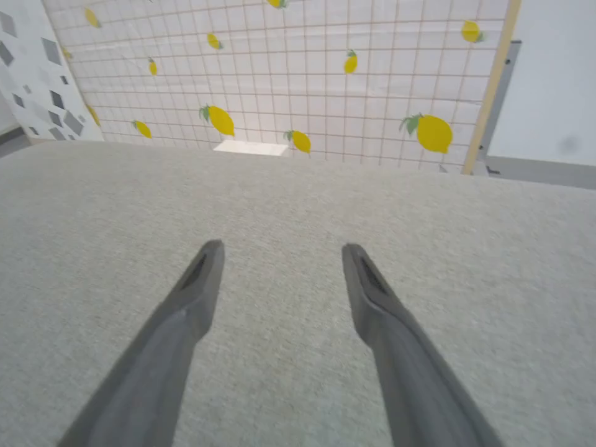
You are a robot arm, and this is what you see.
* **distance camera to point [89, 387]:** 14 cm
* **range to point [280, 150]:** 85 cm
* **point [69, 259]/point [341, 346] closer to camera:** point [341, 346]
* **point [240, 149] depth (from camera):** 86 cm
